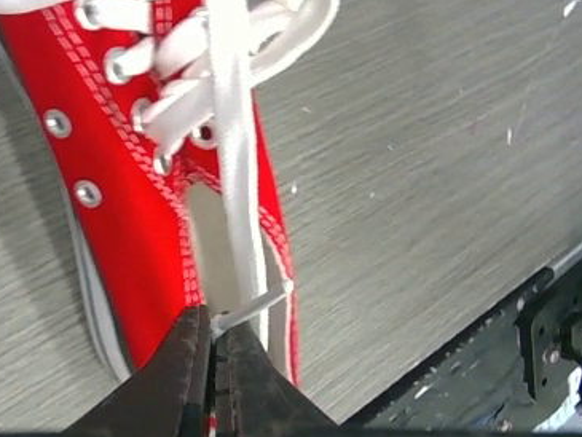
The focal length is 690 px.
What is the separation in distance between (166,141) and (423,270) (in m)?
0.211

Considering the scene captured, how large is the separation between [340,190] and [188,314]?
0.591ft

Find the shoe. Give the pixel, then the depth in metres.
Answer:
(160, 128), 0.187 metres

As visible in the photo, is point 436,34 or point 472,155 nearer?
point 436,34

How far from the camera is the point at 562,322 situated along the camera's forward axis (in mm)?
459

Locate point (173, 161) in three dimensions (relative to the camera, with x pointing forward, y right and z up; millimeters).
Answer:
(196, -34, 16)

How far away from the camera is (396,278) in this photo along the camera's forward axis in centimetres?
35.2

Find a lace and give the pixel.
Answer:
(228, 96)

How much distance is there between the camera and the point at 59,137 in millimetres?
180

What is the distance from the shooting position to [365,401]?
1.164 ft

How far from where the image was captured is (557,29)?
408mm

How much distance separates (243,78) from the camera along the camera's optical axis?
0.480ft

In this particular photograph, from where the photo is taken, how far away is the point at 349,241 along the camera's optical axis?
32.4 cm

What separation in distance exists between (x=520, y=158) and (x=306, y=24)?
0.903ft

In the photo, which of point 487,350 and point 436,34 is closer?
point 436,34

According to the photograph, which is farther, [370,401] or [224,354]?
[370,401]

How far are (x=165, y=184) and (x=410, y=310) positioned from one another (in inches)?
8.18

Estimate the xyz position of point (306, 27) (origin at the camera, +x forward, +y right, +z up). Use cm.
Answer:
(16.4, 0.3, 4.5)

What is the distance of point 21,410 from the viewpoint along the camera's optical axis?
22.8cm
